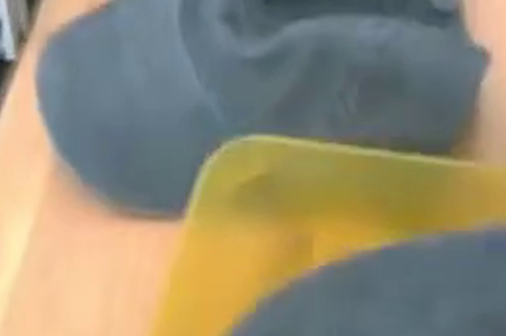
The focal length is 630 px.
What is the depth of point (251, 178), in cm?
25.6
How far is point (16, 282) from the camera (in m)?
0.310
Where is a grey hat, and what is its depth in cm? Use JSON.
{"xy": [294, 36], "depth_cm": 26.9}
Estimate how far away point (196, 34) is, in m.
0.287
